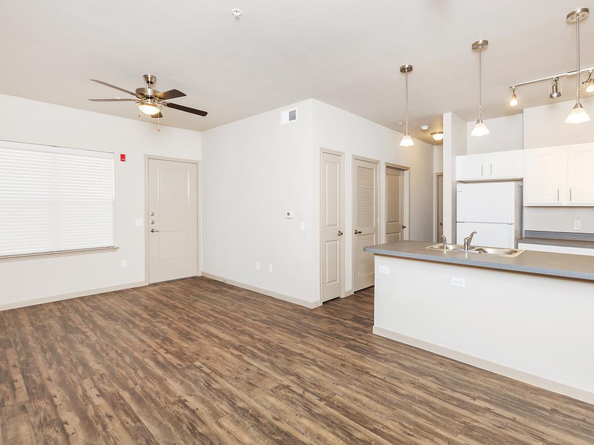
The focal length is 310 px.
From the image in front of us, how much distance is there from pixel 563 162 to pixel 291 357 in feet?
14.1

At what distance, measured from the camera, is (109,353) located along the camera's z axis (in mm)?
3085

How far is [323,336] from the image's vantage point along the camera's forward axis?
3.42 metres

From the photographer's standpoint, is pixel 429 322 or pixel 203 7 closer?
pixel 203 7

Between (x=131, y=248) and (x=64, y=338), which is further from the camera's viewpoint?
(x=131, y=248)

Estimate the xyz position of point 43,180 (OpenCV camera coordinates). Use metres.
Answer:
(-3.76, -0.62, 4.69)

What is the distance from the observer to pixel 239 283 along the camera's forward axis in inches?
219

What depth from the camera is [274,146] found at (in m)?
4.86

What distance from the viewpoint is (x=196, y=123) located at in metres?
5.69

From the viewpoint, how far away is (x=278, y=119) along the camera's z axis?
478 centimetres

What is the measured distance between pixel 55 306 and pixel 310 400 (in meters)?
4.22

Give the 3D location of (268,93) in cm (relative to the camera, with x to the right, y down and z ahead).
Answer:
(-38, -172, 416)

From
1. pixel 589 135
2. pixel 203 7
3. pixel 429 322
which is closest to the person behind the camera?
pixel 203 7

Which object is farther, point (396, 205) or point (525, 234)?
point (396, 205)

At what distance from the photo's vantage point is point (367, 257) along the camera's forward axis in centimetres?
537

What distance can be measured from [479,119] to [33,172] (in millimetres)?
5851

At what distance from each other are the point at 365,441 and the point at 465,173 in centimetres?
427

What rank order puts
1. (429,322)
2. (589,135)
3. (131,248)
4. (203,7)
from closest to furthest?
(203,7) < (429,322) < (589,135) < (131,248)

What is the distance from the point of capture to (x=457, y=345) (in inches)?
112

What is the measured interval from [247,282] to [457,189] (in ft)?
12.3

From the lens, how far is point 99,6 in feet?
7.85

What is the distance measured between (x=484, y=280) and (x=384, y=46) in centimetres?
232

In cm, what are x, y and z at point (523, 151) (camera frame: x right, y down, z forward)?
(322, -101, 434)
